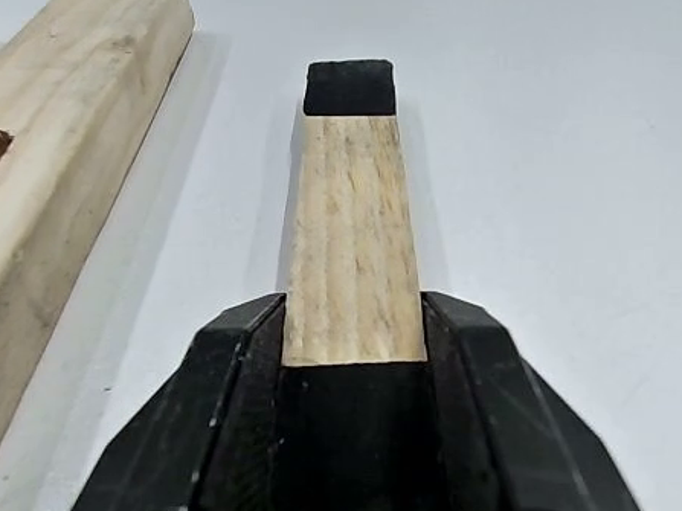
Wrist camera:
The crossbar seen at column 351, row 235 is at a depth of 108 mm.
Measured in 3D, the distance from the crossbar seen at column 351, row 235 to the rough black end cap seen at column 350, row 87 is 62 mm.
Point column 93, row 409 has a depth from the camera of 88 mm.
